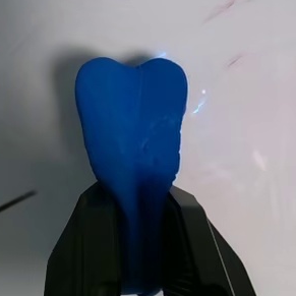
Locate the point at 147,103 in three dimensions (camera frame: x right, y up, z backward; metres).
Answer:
(0.000, 0.014, -0.127)

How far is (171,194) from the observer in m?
0.120

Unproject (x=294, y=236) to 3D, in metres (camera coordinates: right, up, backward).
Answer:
(0.065, -0.040, -0.180)

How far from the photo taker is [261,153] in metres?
0.169

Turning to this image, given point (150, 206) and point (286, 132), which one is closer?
point (150, 206)

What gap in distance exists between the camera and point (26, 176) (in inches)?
6.49

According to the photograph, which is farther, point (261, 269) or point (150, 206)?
point (261, 269)

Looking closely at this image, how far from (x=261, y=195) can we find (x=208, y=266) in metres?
0.090

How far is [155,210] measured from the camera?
0.397ft

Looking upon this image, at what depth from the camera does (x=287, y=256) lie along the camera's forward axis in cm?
18.3

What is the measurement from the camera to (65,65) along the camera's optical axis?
154mm

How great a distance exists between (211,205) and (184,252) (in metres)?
0.077

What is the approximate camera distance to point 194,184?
0.170 m

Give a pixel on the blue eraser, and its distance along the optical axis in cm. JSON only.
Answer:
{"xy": [133, 143], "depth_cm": 12.3}

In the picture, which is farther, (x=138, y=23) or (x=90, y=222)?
(x=138, y=23)

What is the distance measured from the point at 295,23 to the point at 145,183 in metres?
0.089

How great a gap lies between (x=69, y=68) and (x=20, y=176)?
0.049 meters

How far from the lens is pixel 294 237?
0.592 feet
